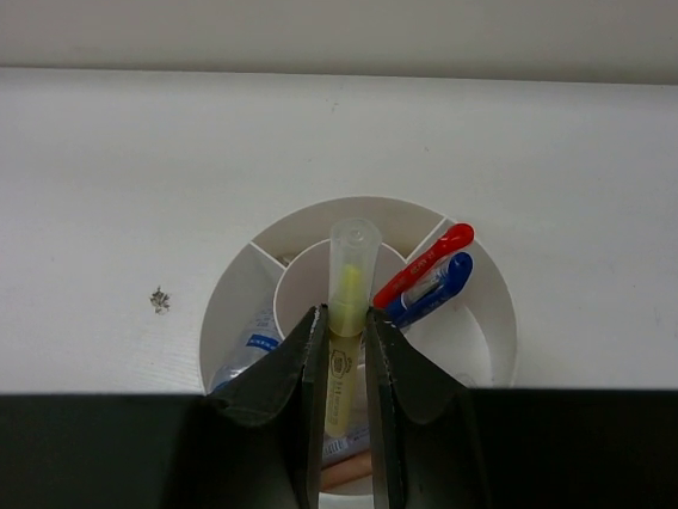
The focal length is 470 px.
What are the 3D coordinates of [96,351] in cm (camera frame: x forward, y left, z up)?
(33.7, 17.4, -7.0)

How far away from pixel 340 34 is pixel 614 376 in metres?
0.355

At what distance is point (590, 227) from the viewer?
0.330 meters

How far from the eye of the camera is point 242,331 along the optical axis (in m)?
0.237

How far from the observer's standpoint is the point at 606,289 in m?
0.305

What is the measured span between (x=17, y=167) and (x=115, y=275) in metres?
0.194

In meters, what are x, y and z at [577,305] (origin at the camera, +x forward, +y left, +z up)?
(0.302, -0.155, -0.033)

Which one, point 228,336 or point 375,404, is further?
point 228,336

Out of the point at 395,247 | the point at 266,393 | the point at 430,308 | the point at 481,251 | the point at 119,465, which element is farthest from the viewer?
the point at 395,247

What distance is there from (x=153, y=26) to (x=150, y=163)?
0.484 feet

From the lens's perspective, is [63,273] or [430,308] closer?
[430,308]

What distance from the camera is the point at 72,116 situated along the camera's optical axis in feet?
1.610

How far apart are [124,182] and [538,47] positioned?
38.5 centimetres

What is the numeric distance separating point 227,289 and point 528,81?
33.9 centimetres

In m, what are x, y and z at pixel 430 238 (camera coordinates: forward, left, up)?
(0.235, -0.046, 0.008)

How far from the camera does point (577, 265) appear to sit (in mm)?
317

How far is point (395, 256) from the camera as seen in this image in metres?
0.204

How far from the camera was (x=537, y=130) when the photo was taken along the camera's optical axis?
1.265 feet

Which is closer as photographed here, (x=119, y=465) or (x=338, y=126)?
(x=119, y=465)

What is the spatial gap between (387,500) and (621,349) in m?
0.270

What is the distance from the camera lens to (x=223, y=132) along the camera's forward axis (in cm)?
44.2

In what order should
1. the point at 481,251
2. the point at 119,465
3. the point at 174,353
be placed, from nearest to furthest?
the point at 119,465, the point at 481,251, the point at 174,353

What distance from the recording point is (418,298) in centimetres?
17.0
